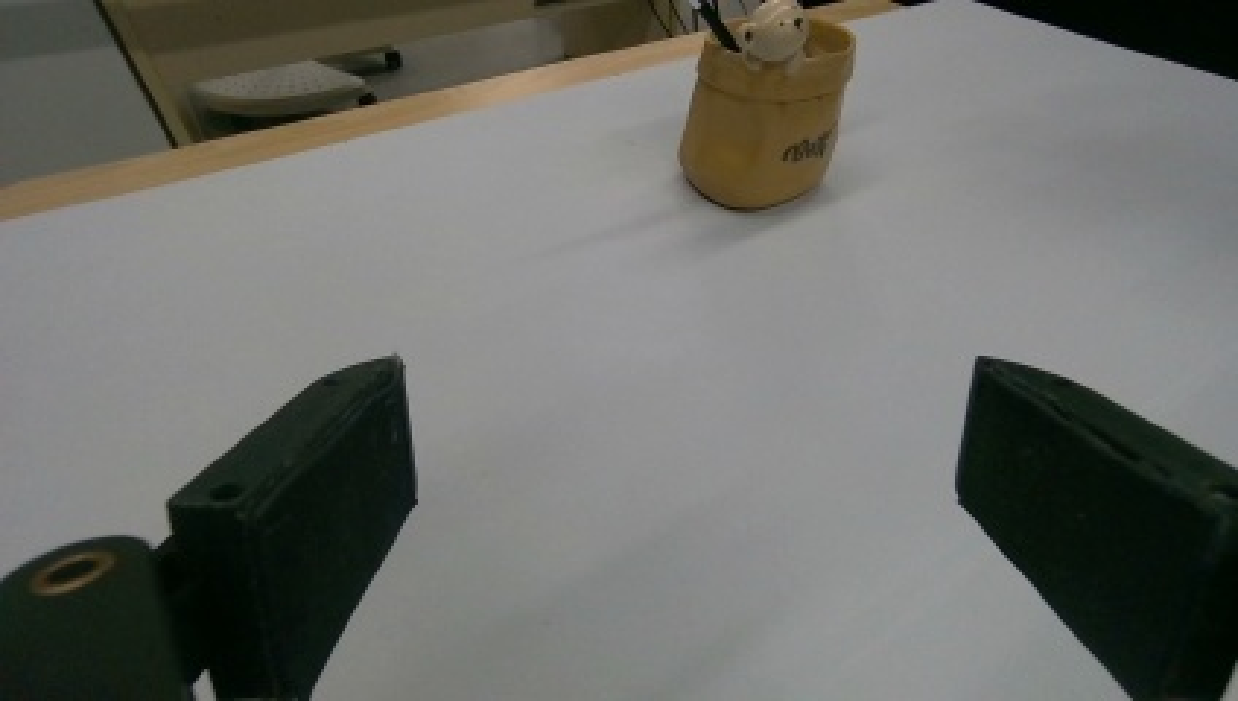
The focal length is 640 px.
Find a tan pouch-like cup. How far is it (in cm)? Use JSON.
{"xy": [757, 141], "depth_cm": 31.3}
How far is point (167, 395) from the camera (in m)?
0.246
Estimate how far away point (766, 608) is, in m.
0.187
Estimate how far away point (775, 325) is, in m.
0.277
